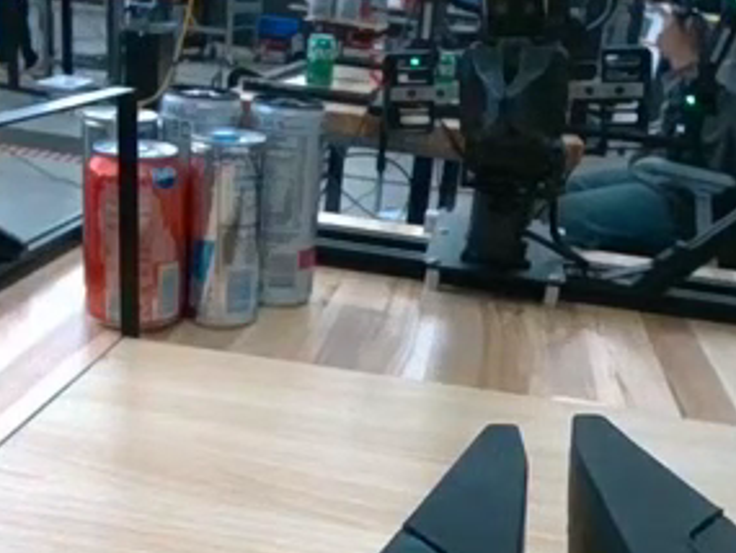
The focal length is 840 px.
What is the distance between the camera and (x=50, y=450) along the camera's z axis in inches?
14.11

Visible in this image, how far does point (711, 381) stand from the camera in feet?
1.996

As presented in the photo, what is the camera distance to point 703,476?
37.7 centimetres

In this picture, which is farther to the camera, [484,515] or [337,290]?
[337,290]

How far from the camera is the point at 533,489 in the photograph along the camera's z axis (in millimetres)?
81

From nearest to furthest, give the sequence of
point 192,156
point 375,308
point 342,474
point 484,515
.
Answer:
point 484,515 → point 342,474 → point 192,156 → point 375,308

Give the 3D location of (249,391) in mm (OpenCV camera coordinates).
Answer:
(-59, 59, 431)

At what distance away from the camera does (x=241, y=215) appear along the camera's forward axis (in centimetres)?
59.8

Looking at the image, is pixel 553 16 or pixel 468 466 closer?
pixel 468 466

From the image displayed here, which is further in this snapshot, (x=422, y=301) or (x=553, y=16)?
(x=422, y=301)

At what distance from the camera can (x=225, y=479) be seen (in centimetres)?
35.0

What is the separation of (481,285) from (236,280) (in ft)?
0.792

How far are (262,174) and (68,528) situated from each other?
0.348 m

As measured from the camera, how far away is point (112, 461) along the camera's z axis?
1.167 ft

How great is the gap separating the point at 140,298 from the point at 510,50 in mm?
311

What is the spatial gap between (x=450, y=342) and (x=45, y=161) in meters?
4.352

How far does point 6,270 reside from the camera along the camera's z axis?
65.8 cm

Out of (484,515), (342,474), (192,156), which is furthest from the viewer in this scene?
(192,156)

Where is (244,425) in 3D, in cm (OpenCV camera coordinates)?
(-5.7, 7.0, 39.5)

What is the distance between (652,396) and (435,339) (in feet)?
0.550

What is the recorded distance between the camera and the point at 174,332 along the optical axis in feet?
1.995

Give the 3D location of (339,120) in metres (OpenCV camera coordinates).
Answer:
(-0.055, -0.329, 1.802)

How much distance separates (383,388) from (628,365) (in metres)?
0.260
